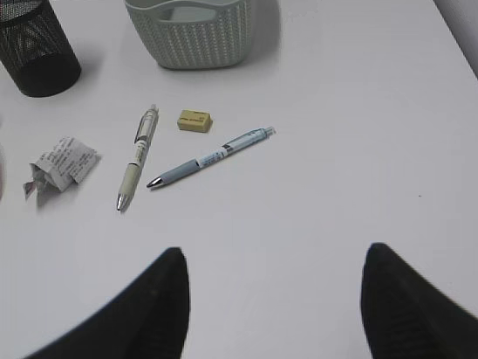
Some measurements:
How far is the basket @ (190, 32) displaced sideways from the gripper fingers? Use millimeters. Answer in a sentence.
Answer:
The lateral offset of the basket @ (190, 32) from the gripper fingertips is 88 mm left.
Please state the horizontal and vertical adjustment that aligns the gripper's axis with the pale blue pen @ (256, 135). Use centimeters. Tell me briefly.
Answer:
Go 1.5 cm left and 6.3 cm down.
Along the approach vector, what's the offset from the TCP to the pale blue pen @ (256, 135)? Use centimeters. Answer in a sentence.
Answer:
The forward offset of the pale blue pen @ (256, 135) from the gripper's fingertips along the tool axis is 33.6 cm.
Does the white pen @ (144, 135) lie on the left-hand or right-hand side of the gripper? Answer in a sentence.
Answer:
With respect to the fingers, the white pen @ (144, 135) is located on the left.
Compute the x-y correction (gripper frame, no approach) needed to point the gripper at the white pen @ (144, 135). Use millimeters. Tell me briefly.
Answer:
Shift 135 mm left and 65 mm down.
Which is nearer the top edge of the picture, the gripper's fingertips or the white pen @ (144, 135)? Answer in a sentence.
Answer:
The white pen @ (144, 135) is closer to the top edge than the gripper's fingertips.
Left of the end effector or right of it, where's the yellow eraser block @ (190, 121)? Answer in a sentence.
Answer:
To grasp the yellow eraser block @ (190, 121), the jaws have to slide left.
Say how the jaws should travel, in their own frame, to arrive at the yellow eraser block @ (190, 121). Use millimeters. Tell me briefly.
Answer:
Move 87 mm left, 53 mm down and 355 mm forward.
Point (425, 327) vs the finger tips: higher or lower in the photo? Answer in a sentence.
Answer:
Point (425, 327) is lower in the photo.
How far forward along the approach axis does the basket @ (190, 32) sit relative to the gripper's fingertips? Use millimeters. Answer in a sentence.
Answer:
In the gripper's forward direction, the gap from the tips to the basket @ (190, 32) measures 414 mm.
